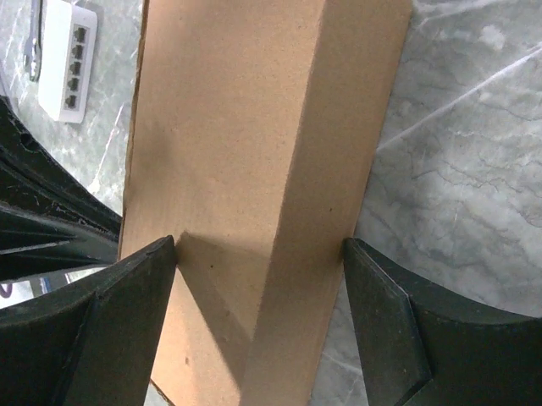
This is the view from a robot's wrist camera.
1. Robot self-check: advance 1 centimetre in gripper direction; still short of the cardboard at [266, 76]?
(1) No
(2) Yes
2
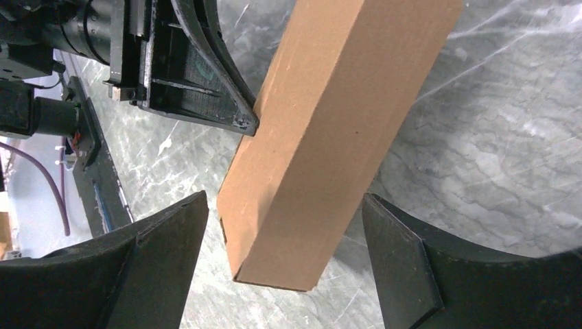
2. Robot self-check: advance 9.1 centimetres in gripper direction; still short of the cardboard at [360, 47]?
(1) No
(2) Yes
1
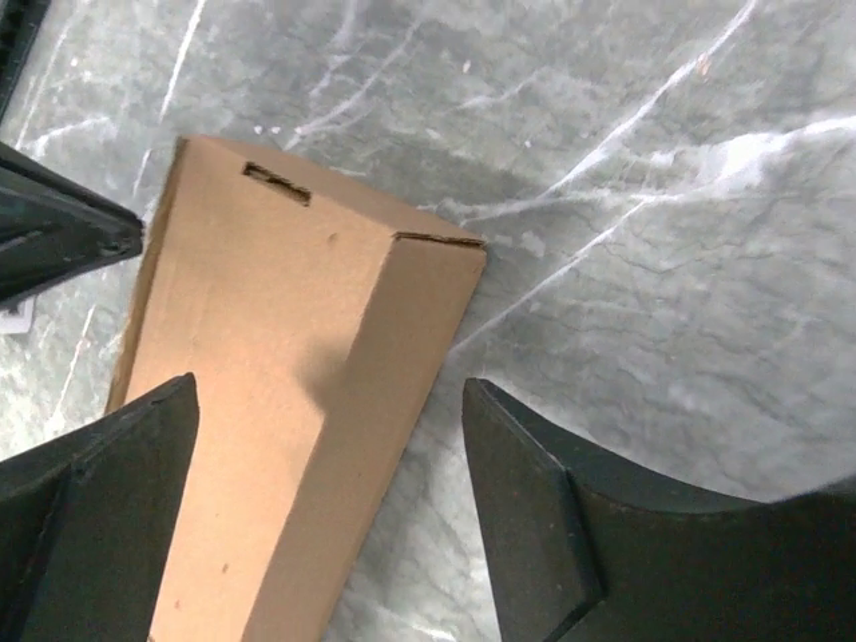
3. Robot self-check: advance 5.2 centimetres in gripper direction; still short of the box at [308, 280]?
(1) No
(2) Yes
1
